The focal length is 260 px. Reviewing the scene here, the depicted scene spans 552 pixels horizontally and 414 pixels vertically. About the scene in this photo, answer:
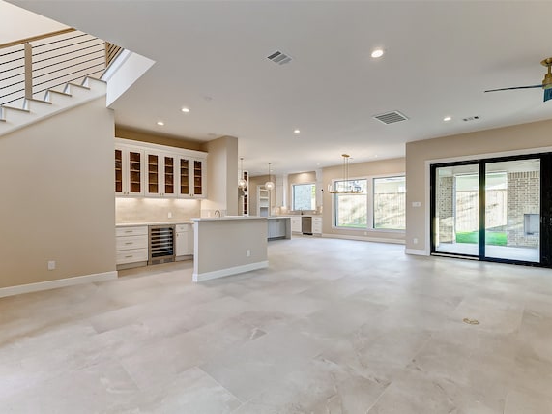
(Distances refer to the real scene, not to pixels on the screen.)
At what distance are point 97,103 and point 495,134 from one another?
8.20 metres

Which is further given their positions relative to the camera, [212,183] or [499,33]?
[212,183]

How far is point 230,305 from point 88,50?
620 centimetres

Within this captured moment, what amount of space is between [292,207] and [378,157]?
5071 millimetres

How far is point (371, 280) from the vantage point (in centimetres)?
456

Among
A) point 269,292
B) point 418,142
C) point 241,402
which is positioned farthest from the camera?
point 418,142

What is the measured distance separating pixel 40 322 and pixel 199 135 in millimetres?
4674

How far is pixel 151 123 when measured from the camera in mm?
5522

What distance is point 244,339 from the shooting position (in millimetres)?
2534

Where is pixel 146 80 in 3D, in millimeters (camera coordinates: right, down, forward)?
(-1807, -1760, 3659)

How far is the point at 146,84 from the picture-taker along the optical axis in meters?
3.77

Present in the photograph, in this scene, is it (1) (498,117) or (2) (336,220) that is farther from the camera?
(2) (336,220)

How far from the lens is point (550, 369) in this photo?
2057 mm

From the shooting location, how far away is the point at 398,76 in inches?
138

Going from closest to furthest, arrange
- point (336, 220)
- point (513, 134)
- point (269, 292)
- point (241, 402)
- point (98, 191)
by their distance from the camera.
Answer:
point (241, 402) < point (269, 292) < point (98, 191) < point (513, 134) < point (336, 220)

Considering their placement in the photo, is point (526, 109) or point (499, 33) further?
point (526, 109)

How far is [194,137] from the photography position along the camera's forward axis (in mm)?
6579

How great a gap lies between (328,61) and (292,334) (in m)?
3.08

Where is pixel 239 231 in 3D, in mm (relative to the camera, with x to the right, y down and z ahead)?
(-716, 483, 5119)

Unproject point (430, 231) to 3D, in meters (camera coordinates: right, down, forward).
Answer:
(4.02, 0.64, 6.79)

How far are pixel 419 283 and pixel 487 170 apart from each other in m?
3.69

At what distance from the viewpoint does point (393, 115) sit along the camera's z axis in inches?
197

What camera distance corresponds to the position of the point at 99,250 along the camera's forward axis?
15.3 ft
